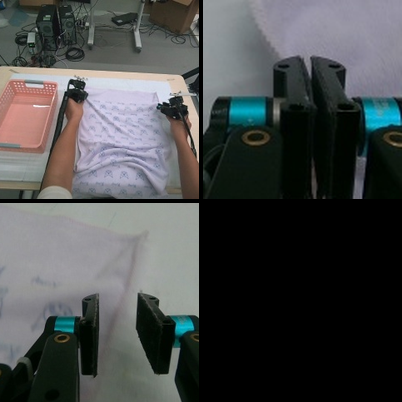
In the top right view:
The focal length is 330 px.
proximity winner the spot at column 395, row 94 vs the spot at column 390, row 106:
spot at column 390, row 106
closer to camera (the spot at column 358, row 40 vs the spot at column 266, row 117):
spot at column 266, row 117
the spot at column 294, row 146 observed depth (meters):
0.08
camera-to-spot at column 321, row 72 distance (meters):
0.09
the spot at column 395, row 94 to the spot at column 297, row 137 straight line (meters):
0.05
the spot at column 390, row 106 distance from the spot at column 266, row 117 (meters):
0.03
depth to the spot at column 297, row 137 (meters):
0.08
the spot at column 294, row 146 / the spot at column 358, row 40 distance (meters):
0.06
